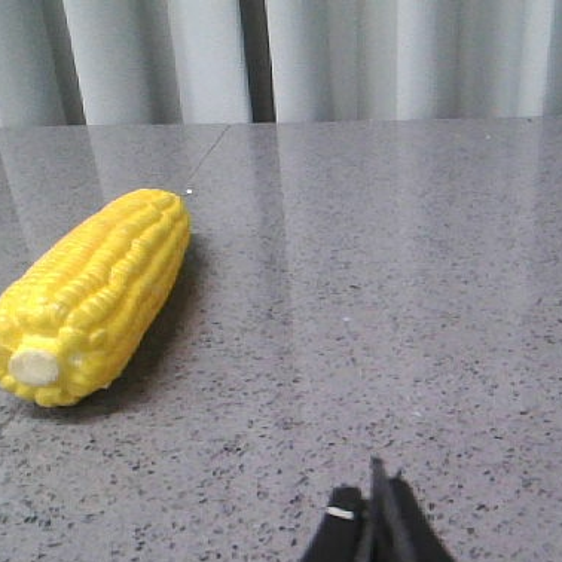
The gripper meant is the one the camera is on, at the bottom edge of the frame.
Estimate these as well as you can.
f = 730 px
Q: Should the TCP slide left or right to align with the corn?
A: left
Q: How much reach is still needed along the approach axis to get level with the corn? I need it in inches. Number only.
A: 6
